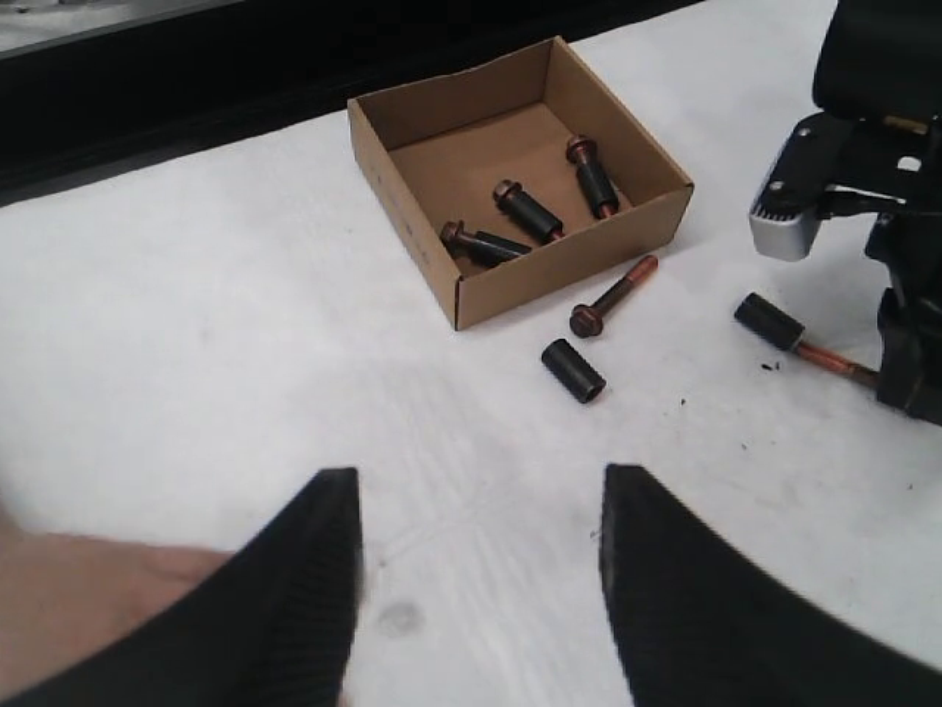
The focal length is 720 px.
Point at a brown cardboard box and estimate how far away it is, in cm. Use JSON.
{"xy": [436, 140], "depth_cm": 48.7}
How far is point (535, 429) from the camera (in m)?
0.375
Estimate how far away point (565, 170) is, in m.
0.476
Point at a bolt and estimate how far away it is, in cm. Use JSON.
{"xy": [586, 323], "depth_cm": 39.5}
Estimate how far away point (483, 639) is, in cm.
31.9
